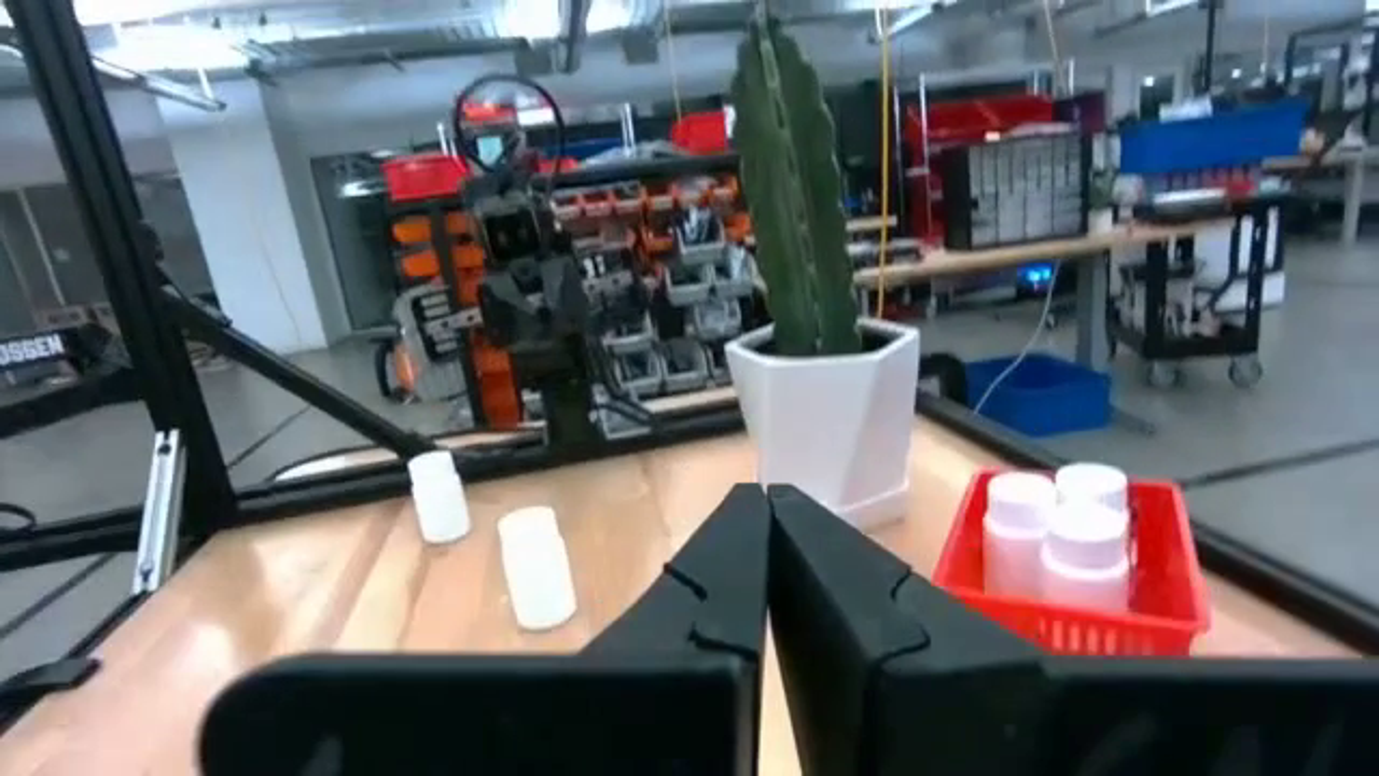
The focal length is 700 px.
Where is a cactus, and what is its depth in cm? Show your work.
Location: (783, 132)
Endpoints: (744, 190), (838, 177)
Apparent span = √((838 − 744)² + (190 − 177)²) = 95 px
True span ≈ 6.6 cm
Depth = focal length × true span ÷ apparent span = 700 × 6.6 ÷ 95 = 48.6 cm
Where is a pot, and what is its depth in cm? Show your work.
Location: (830, 402)
Endpoints: (746, 423), (912, 423)
Apparent span = 912 − 746 = 166 px
True span ≈ 12.0 cm
Depth = focal length × true span ÷ apparent span = 700 × 12.0 ÷ 166 = 50.6 cm
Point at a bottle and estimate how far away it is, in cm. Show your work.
Location: (1022, 494)
Endpoints: (984, 529), (1044, 537)
Apparent span = √((1044 − 984)² + (537 − 529)²) = 61 px
True span ≈ 3.1 cm
Depth = focal length × true span ÷ apparent span = 700 × 3.1 ÷ 61 = 35.6 cm
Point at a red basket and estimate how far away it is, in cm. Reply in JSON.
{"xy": [1155, 572], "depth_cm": 37.2}
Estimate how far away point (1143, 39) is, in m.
4.676
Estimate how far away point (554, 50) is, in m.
4.911
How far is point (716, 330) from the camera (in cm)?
245.6
